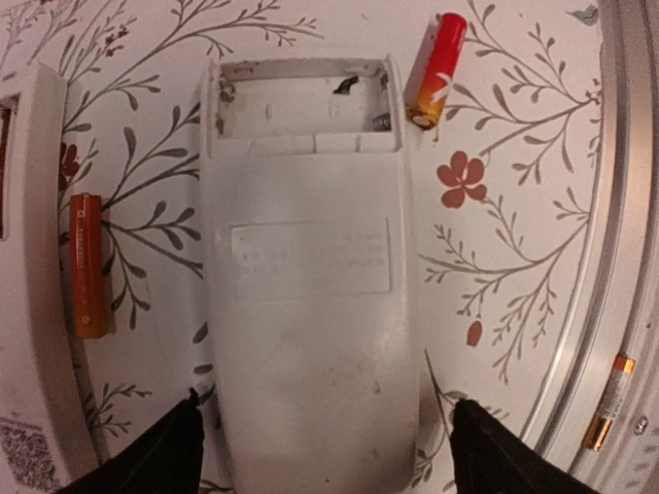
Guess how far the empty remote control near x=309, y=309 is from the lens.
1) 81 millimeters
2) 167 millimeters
1
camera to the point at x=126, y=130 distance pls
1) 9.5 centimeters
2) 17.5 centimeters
1
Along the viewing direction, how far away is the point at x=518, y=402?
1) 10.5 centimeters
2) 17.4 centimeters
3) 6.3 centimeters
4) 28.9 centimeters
1
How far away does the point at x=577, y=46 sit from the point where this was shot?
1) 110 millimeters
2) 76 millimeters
1
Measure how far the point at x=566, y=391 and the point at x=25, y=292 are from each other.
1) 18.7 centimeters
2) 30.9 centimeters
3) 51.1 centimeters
1
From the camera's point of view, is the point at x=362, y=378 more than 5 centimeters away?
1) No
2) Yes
2
